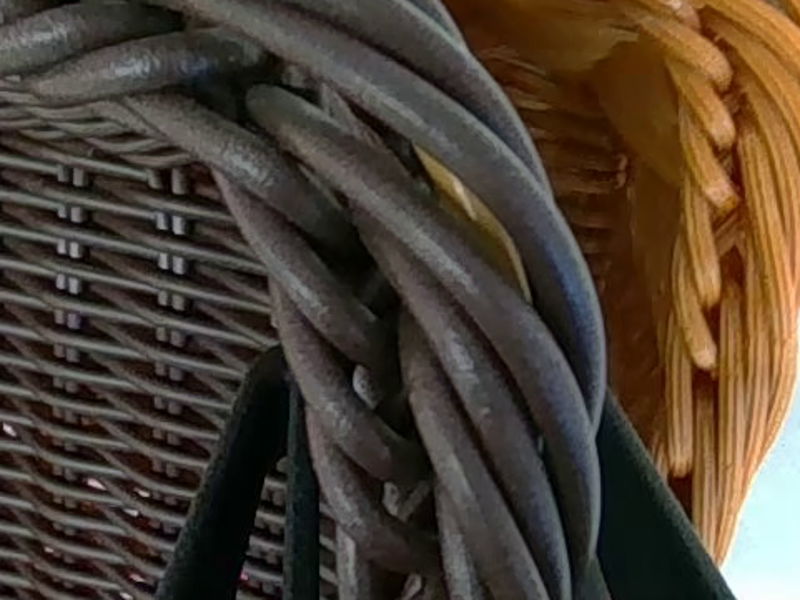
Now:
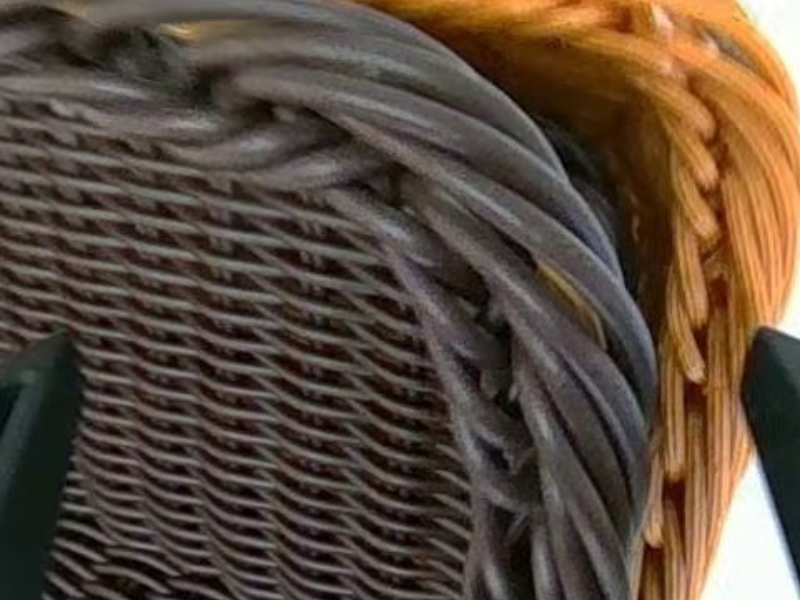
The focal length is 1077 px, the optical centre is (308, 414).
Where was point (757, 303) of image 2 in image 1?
[780, 276]
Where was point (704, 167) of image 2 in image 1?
[718, 121]
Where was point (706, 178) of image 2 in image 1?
[720, 134]
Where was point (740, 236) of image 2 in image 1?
[761, 201]
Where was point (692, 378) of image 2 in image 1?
[701, 362]
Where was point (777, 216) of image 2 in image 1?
out of view
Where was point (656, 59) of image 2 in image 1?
out of view
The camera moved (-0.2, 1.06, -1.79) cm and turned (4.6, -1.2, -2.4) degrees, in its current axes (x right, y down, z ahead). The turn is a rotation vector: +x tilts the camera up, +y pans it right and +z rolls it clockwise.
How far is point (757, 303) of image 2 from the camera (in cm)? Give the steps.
In image 1: (780, 276)
Lens distortion: small
Corrected for the turn = (780, 276) rotated by (-4.6, 1.2, 2.4) degrees = (808, 383)
Disparity in y = 383 − 303 = 80 px
Pixels from centre = 383 − 414 = -31 px
Depth = (focal length × move down − pixels from centre × move ahead) ÷ disparity = (1077 × 1.06 − (-31) × (-1.79)) ÷ 80 = (1141.62 − 55.49) ÷ 80 = 1086.13 ÷ 80 = 13.6 cm
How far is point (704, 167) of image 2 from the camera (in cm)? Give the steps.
In image 1: (718, 121)
Lens distortion: small
Corrected for the turn = (718, 121) rotated by (-4.6, 1.2, 2.4) degrees = (747, 228)
Disparity in y = 228 − 167 = 61 px
Pixels from centre = 228 − 414 = -186 px
Depth = (focal length × move down − pixels from centre × move ahead) ÷ disparity = (1077 × 1.06 − (-186) × (-1.79)) ÷ 61 = (1141.62 − 332.94) ÷ 61 = 808.68 ÷ 61 = 13.3 cm
